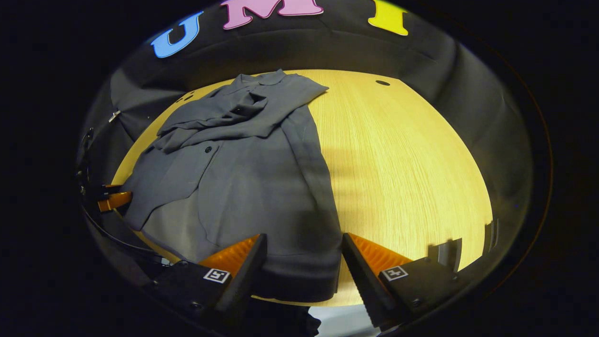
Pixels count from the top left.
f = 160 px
depth reading for the spot at pixel (x=208, y=205) ... 173 mm
the spot at pixel (x=309, y=103) camera distance ... 321 mm
measured depth of the spot at pixel (x=344, y=142) ... 229 mm
est. distance the spot at pixel (x=344, y=142) to the spot at pixel (x=168, y=154) ... 372 mm
nearer of the spot at pixel (x=168, y=154) and the spot at pixel (x=307, y=72) ... the spot at pixel (x=168, y=154)
the spot at pixel (x=356, y=196) vs the spot at pixel (x=277, y=125) closest ... the spot at pixel (x=356, y=196)
the spot at pixel (x=208, y=205) distance from the spot at pixel (x=277, y=125) ... 190 mm
3D distance between the spot at pixel (x=356, y=196) and the spot at pixel (x=309, y=103) ... 260 mm
